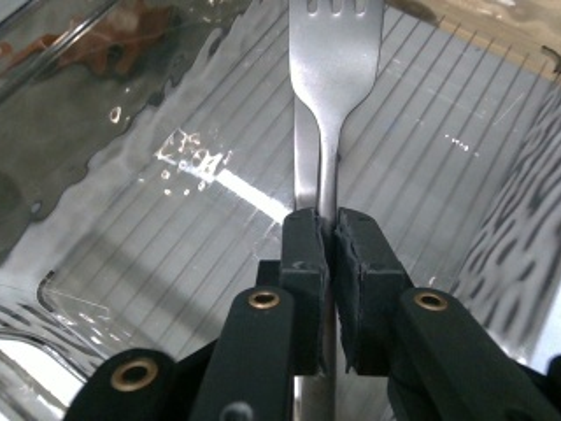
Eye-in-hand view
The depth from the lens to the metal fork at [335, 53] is 4.2 inches.
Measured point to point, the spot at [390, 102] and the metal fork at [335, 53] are 3.9 inches apart.
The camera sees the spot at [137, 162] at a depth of 7.4 inches.
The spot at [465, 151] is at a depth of 7.1 inches.
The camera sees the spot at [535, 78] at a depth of 7.7 inches.
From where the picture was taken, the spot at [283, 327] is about 2.4 inches away.
